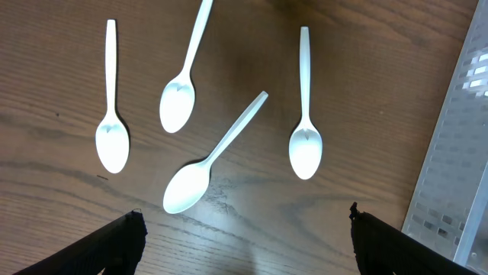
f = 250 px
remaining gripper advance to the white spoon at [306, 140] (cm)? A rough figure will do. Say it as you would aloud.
eighteen centimetres
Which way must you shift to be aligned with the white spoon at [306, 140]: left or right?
right
